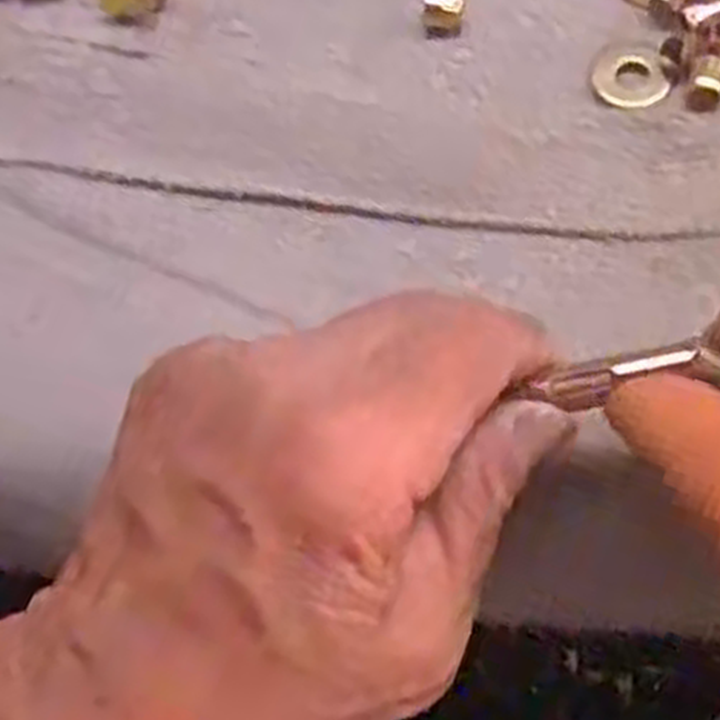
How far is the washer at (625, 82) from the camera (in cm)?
29.7
